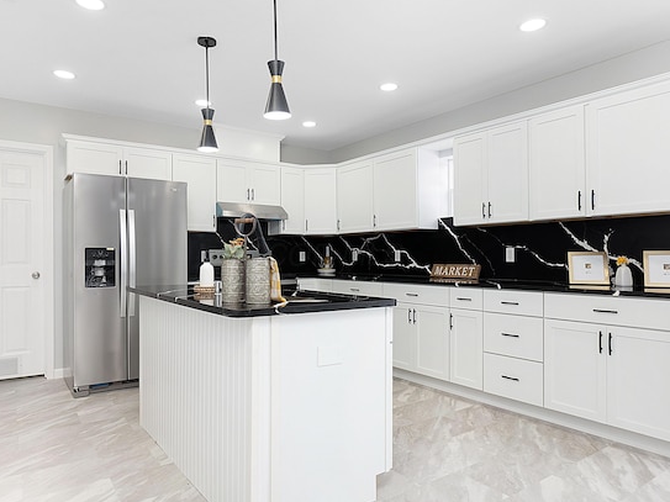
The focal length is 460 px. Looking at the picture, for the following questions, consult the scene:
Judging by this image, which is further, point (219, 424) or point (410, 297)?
point (410, 297)

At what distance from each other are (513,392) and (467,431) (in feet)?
1.85

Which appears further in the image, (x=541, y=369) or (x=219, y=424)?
(x=541, y=369)

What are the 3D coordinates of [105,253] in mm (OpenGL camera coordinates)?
(-2026, -22, -3993)

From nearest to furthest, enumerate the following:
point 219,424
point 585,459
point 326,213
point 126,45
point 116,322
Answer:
point 219,424 < point 585,459 < point 126,45 < point 116,322 < point 326,213

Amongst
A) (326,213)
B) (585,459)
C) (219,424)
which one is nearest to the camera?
(219,424)

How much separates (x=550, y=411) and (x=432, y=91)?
2786 mm

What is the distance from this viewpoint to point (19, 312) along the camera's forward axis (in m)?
4.31

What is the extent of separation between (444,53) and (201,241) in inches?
124

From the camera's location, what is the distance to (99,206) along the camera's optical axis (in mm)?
3964

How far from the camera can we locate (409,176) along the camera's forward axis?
4626 mm

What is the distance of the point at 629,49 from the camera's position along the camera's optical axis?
332 centimetres

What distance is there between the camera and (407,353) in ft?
13.9

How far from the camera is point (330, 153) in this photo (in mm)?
6433

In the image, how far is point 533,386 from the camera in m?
3.26

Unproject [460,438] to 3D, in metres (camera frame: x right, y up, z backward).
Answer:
(0.80, -1.20, -2.93)

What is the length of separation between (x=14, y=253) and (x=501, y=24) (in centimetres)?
456

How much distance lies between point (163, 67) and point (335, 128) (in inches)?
88.0

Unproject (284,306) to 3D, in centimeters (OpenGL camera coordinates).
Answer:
(-21, -23, -191)

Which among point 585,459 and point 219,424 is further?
point 585,459

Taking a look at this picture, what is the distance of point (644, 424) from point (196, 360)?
102 inches

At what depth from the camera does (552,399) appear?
315cm

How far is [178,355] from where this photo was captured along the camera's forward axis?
252cm
